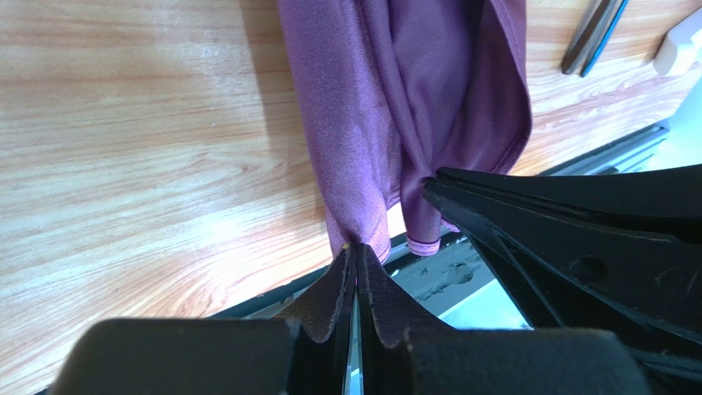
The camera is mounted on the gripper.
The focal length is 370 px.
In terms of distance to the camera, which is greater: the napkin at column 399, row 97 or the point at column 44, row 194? The farther one is the napkin at column 399, row 97.
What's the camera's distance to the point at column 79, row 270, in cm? I'd estimate 12.7 centimetres.
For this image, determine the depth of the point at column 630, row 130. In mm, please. It's roughly 452 millimetres from the lens.
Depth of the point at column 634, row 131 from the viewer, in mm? The camera is 494 millimetres from the point at column 634, row 131.
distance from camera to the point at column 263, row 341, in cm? It's about 3.2 centimetres away.
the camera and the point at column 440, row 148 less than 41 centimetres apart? Yes
